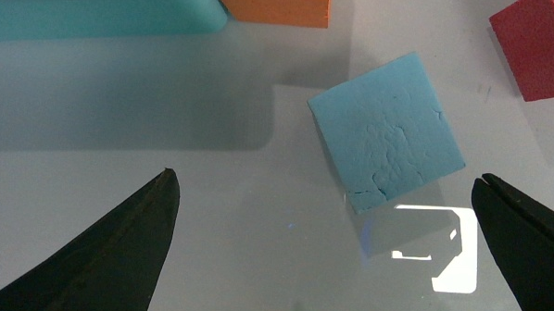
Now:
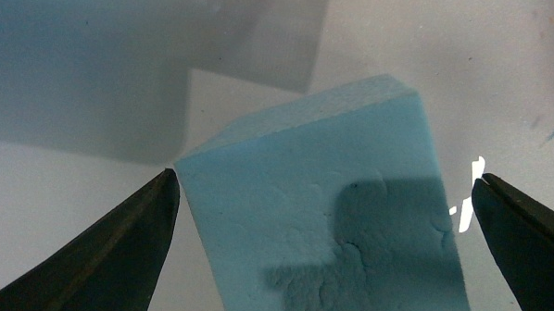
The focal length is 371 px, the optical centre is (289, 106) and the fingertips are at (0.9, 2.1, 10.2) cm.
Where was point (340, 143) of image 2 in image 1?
[385, 79]
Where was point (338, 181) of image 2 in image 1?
[387, 96]
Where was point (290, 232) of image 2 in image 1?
[368, 126]
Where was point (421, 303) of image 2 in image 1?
[436, 150]
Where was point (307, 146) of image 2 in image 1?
[370, 82]
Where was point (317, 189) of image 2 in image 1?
[378, 102]
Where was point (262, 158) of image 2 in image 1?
[350, 91]
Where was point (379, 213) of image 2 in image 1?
[408, 108]
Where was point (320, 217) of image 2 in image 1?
[381, 115]
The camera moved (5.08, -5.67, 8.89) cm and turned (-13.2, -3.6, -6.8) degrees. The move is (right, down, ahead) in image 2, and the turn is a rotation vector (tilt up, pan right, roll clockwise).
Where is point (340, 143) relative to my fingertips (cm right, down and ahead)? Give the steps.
In image 1: (385, 79)
Lens distortion: small
With the camera's turn undone = (385, 79) rotated by (13.2, 3.6, 6.8) degrees = (423, 3)
Shift in y = 3 - 143 = -140 px
Pixels from centre = 3 - 106 = -103 px
Depth = (focal length · move down - pixels from centre · move ahead) / shift = (371 · (-5.67) - (-103) · 8.89) / (-140) = (-2103.57 - (-915.67)) / (-140) = -1187.9 / (-140) = 8.5 cm
Right of the camera = (x - centre x) · depth / focal length = (340 - 289) · 8.5 / 371 = 1.2 cm
Down from the camera = (y - centre y) · depth / focal length = (143 - 106) · 8.5 / 371 = 0.8 cm
From the fingertips = (right, down, depth) - fingertips = (1.2, 0.8, 8.5) - (0.9, 2.1, 10.2) = (0.3, -1.3, -1.7) cm
Is that point where the fingertips would close? no
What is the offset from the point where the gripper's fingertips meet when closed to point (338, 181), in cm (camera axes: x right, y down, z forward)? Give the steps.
In image 1: (387, 96)
Lens distortion: small
With the camera's turn undone = (387, 96) rotated by (13.2, 3.6, 6.8) degrees = (422, 21)
Shift in y = 21 - 181 = -160 px
Pixels from centre = 21 - 106 = -85 px
Depth = (focal length · move down - pixels from centre · move ahead) / shift = (371 · (-5.67) - (-85) · 8.89) / (-160) = (-2103.57 - (-755.65)) / (-160) = -1347.92 / (-160) = 8.4 cm
Right of the camera = (x - centre x) · depth / focal length = (338 - 289) · 8.4 / 371 = 1.1 cm
Down from the camera = (y - centre y) · depth / focal length = (181 - 106) · 8.4 / 371 = 1.7 cm
From the fingertips = (right, down, depth) - fingertips = (1.1, 1.7, 8.4) - (0.9, 2.1, 10.2) = (0.2, -0.4, -1.8) cm
Is that point where the fingertips would close? maybe
